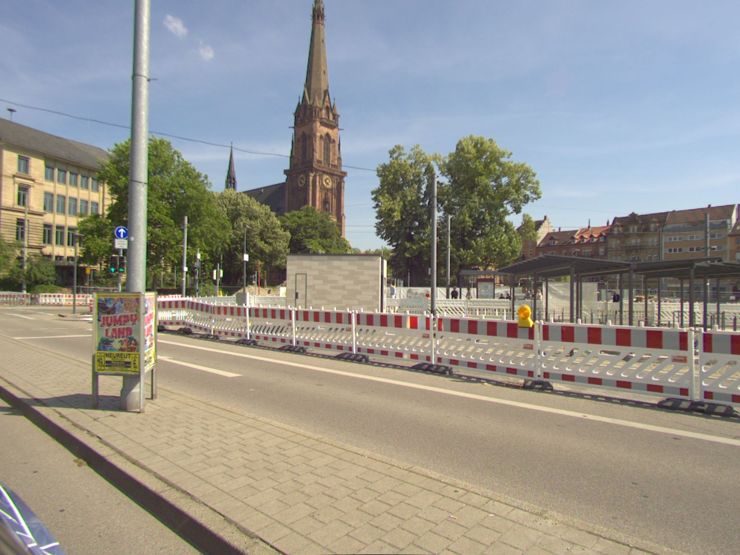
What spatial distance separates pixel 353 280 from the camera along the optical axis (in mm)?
17724

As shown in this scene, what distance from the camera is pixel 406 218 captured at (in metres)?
57.4

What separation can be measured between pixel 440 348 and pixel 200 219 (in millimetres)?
54077

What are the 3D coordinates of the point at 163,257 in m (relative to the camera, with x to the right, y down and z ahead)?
(-27.53, -2.53, 62.02)

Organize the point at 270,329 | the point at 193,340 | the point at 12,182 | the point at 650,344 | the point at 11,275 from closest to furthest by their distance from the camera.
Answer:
1. the point at 650,344
2. the point at 193,340
3. the point at 270,329
4. the point at 11,275
5. the point at 12,182

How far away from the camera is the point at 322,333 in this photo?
58.4 ft

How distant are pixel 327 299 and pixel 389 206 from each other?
3890 cm

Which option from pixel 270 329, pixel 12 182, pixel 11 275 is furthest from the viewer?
pixel 12 182

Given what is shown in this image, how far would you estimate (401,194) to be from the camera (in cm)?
5842

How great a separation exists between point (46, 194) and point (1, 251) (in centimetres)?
1417

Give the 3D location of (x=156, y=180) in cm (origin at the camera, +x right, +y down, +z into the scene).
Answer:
(-2723, -1209, 5935)

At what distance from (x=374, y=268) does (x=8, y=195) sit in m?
63.8

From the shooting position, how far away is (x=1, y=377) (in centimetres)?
717

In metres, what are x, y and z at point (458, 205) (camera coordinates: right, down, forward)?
(11.12, -8.79, 57.80)

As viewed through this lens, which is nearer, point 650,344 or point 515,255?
point 650,344

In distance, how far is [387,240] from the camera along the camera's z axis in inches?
2347

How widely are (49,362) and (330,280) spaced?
412 inches

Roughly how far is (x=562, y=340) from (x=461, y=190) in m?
50.2

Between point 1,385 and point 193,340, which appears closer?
point 1,385

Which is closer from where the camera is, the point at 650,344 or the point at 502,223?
the point at 650,344

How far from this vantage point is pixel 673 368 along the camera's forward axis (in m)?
10.4

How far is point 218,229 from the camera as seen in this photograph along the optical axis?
6295cm

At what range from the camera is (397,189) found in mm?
59781
